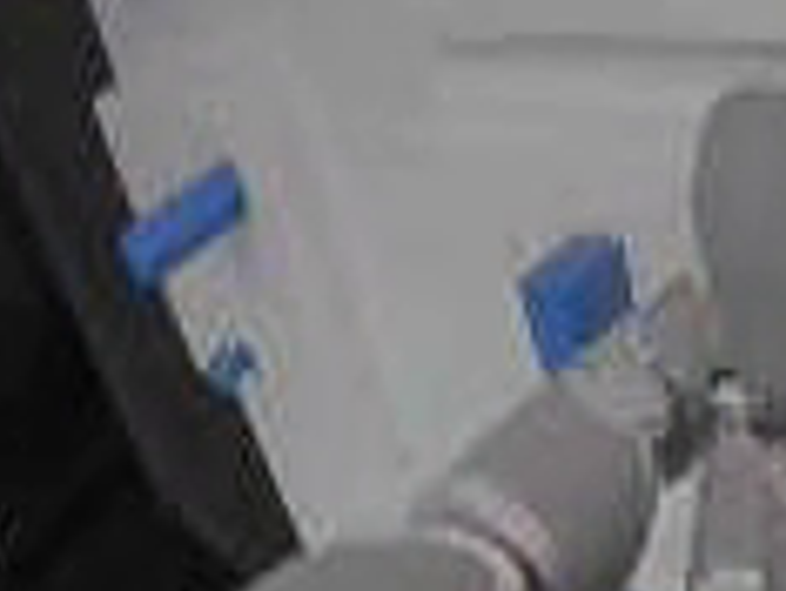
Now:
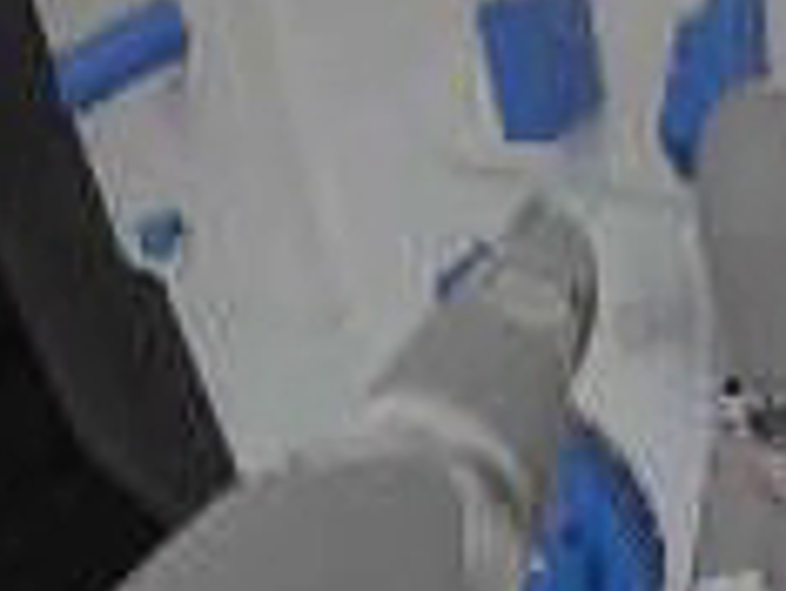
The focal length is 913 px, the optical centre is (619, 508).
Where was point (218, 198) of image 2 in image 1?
[286, 341]
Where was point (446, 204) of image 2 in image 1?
[502, 400]
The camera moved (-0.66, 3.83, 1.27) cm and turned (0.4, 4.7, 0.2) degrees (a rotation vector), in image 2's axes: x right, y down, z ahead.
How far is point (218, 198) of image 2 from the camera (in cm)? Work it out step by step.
Match in image 1: (286, 341)
Lens distortion: too large to triangulate
Depth: about 26.7 cm
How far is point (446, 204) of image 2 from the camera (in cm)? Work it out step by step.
Match in image 1: (502, 400)
Lens distortion: too large to triangulate
Depth: about 21.1 cm
